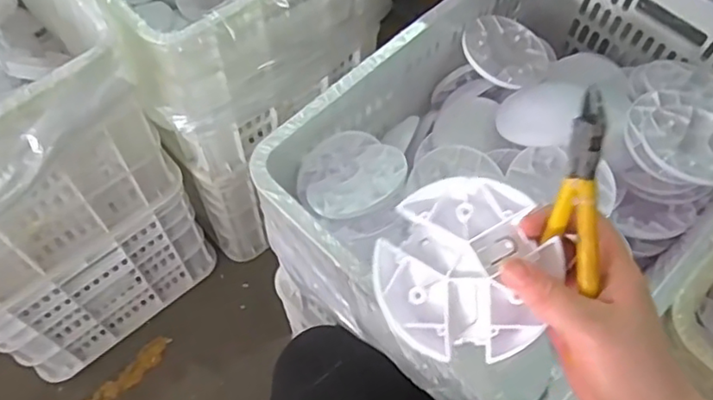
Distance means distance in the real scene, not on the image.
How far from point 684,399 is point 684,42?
22.33 inches

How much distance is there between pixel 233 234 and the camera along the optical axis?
1.077 m

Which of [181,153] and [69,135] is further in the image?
[181,153]

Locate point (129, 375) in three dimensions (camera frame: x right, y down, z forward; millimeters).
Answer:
(-390, 301, 1071)

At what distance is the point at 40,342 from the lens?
939 mm

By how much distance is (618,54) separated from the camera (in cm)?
83.0

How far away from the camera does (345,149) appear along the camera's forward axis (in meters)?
0.668

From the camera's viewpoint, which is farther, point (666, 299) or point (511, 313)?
point (666, 299)

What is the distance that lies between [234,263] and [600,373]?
2.968 feet

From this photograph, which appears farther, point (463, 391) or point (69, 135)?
point (69, 135)

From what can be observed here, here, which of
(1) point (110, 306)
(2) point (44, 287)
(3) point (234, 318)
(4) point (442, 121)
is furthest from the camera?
(3) point (234, 318)

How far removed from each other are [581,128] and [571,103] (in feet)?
1.209

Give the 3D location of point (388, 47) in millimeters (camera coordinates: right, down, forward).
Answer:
(34, -161, 660)

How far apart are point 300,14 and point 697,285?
52.6cm

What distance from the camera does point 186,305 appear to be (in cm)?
113.4

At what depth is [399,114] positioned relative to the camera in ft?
2.478

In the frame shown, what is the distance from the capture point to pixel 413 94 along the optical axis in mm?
750

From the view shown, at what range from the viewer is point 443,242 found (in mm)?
376

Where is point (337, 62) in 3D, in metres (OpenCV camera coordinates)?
(-0.028, -0.208, 0.945)

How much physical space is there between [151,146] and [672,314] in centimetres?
63.3

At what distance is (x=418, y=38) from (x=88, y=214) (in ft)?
1.578

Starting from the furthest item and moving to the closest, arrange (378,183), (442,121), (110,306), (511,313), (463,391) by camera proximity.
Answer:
1. (110,306)
2. (442,121)
3. (378,183)
4. (463,391)
5. (511,313)

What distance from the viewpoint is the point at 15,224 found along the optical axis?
0.742 m
